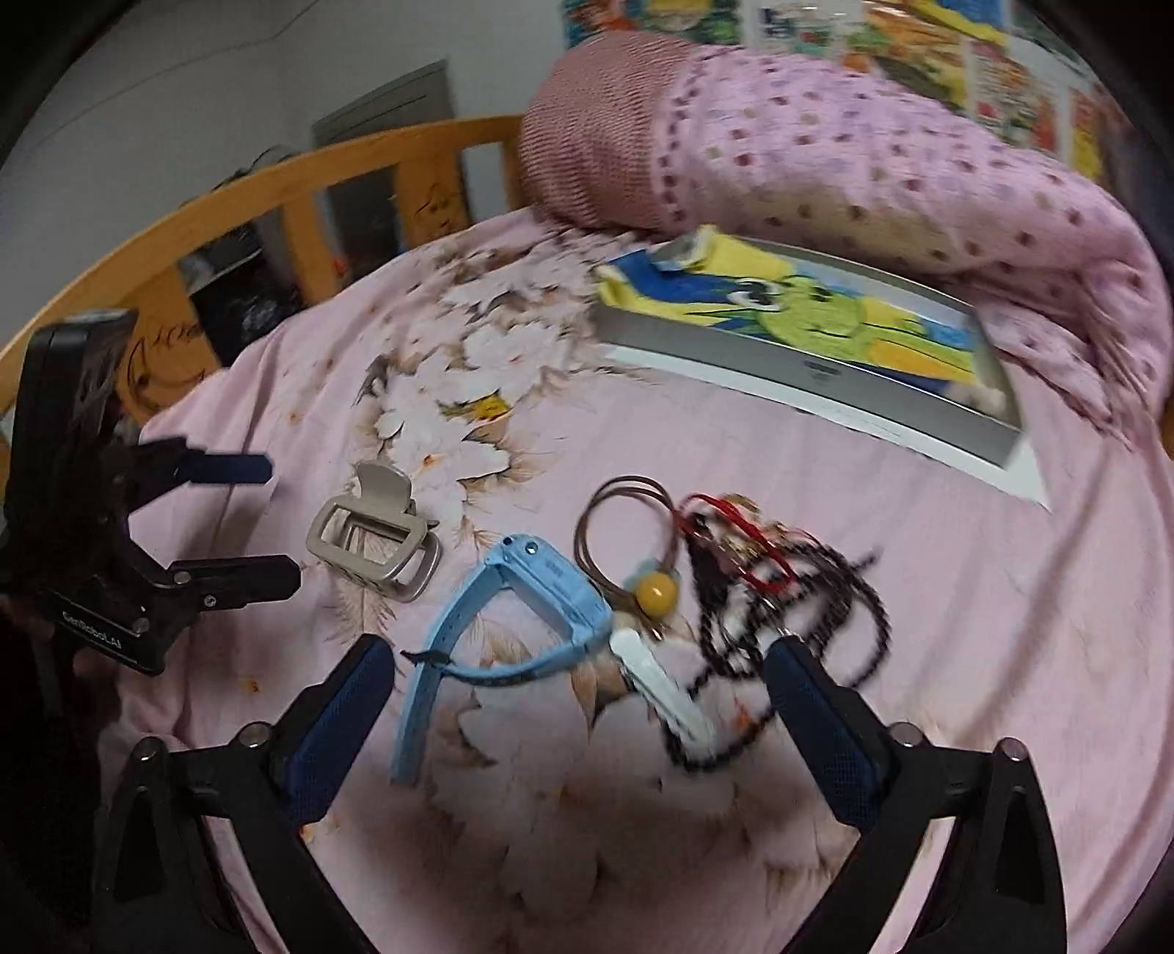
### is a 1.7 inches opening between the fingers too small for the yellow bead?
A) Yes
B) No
B

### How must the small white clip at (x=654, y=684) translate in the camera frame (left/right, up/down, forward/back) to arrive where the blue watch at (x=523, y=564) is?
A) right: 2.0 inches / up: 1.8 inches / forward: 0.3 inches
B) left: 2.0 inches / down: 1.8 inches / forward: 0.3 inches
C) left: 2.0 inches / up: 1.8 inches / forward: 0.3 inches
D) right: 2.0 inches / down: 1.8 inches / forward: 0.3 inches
C

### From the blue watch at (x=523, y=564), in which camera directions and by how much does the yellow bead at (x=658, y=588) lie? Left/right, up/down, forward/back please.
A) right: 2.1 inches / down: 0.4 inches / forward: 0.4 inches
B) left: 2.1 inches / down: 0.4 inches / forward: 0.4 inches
A

